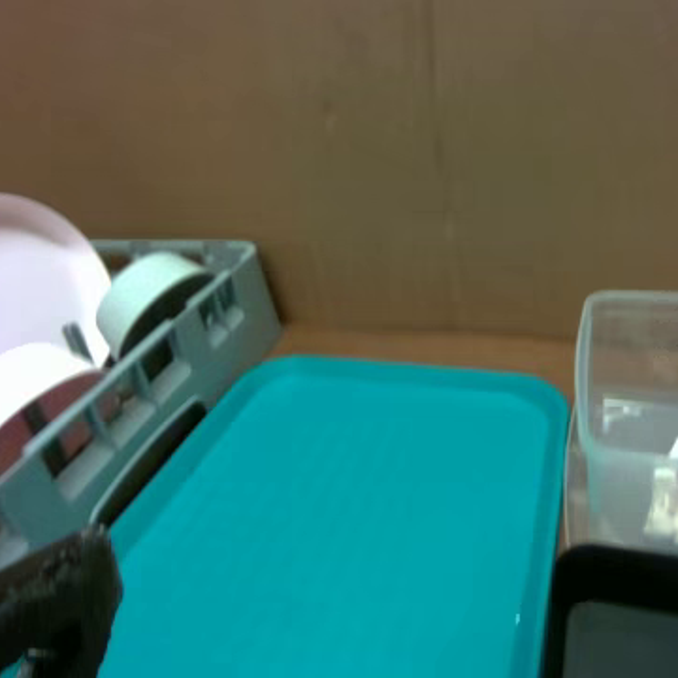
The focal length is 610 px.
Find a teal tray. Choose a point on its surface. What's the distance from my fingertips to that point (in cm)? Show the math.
Where the fingertips would meet: pixel (405, 560), depth ≈ 9.5 cm
Teal tray: pixel (334, 533), depth ≈ 42.7 cm
Forward = object depth - fingertip depth = 42.7 - 9.5 = 33.2 cm
Right of the fingertips ≈ -5.1 cm
Down from the fingertips ≈ 10.3 cm
Total distance = sqrt(forward^2 + right^2 + down^2) = sqrt(33.2^2 + (-5.1)^2 + 10.3^2) = 35.1 cm
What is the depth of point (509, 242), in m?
0.578
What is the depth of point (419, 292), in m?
0.639
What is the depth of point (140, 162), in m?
0.655
